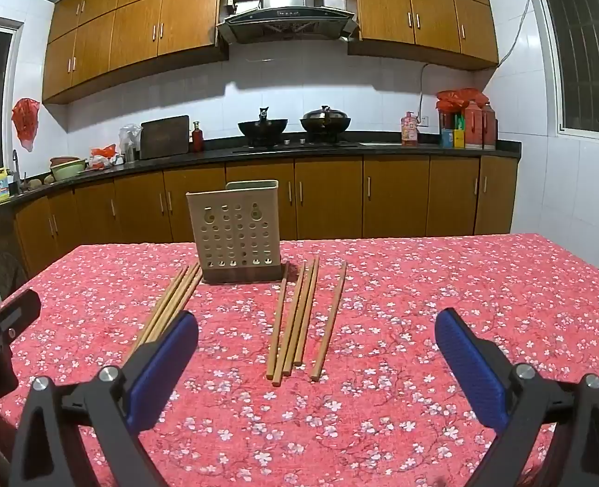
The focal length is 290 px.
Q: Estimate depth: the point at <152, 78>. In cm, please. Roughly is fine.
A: Around 174 cm.
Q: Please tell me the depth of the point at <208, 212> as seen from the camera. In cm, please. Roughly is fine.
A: Estimated at 39 cm.
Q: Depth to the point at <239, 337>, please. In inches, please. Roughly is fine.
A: It's about 12 in away.
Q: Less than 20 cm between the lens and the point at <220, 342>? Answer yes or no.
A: No.
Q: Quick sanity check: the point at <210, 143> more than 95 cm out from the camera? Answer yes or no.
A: Yes.
